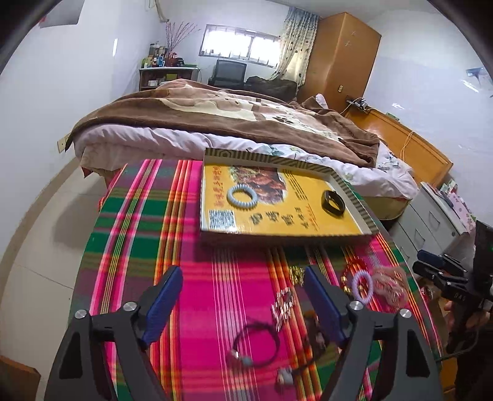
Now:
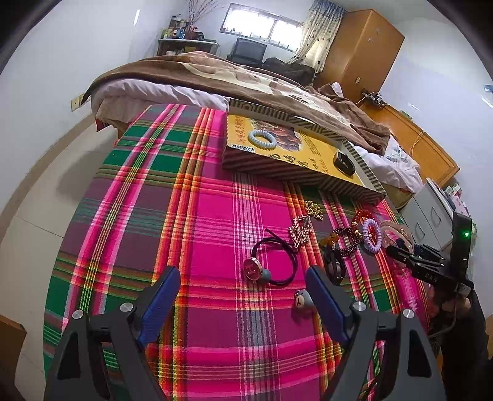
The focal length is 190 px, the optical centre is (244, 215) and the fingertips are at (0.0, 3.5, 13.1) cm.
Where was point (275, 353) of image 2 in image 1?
out of view
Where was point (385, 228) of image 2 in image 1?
[378, 276]
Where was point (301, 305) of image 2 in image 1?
[282, 383]
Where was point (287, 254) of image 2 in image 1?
[269, 334]
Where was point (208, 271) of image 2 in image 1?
[196, 364]
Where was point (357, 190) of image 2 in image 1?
[348, 238]
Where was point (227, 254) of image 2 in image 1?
[212, 346]
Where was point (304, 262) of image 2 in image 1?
[288, 339]
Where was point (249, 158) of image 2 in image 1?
[226, 237]
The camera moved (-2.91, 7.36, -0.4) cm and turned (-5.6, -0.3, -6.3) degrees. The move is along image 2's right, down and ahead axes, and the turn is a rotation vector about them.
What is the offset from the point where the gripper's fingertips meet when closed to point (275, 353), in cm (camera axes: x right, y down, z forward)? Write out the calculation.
Same point in image 1: out of view, so can't triangulate
Depth ≈ 12.3 cm
Right of the camera ≈ 2.5 cm
Down from the camera ≈ 11.1 cm
Offset = (right, down, depth) - fingertips = (2.5, 11.1, 12.3) - (0.0, 3.5, 13.1) = (2.5, 7.6, -0.8) cm
Between the fingers? no
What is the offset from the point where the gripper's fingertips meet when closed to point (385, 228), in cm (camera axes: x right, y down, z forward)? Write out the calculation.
Same point in image 1: (378, 276)
Lens distortion: too large to triangulate
Depth ≈ 24.4 cm
Right of the camera ≈ 22.9 cm
Down from the camera ≈ 2.0 cm
Offset = (right, down, depth) - fingertips = (22.9, 2.0, 24.4) - (0.0, 3.5, 13.1) = (22.9, -1.5, 11.3) cm
Between the fingers? no
